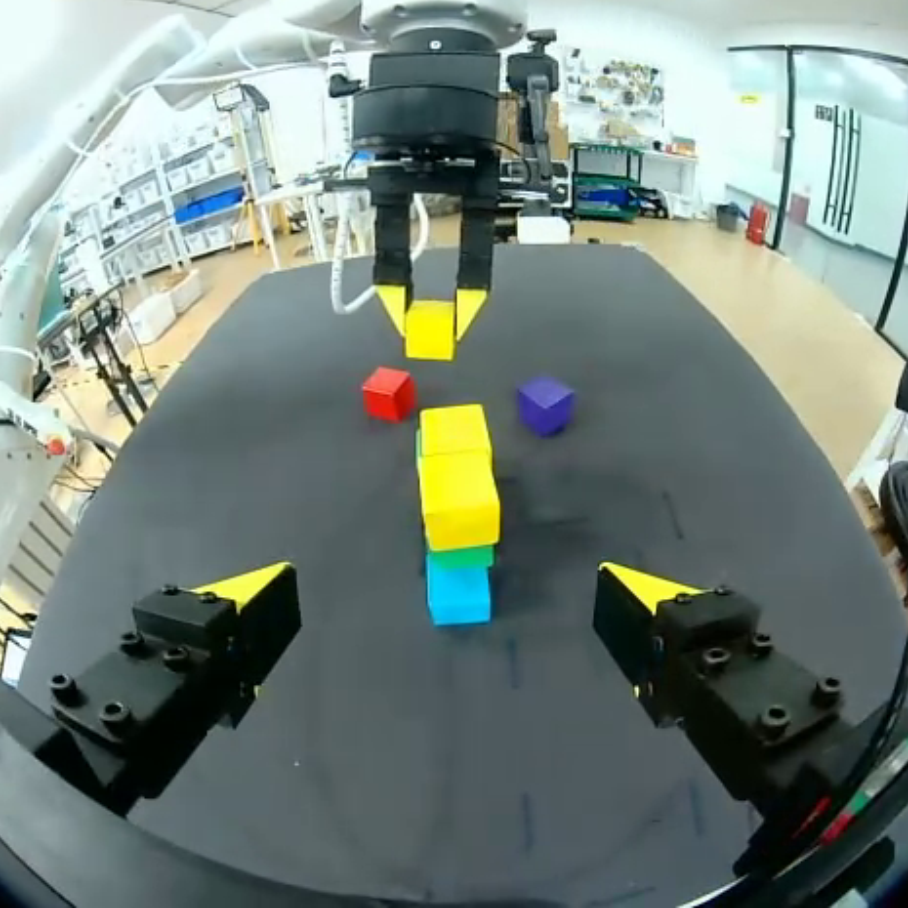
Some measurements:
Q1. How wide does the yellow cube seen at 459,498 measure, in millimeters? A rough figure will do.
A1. 29 mm

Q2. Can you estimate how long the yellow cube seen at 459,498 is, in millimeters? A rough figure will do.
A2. 41 mm

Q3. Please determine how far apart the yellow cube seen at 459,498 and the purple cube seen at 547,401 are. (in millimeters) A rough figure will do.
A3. 156 mm

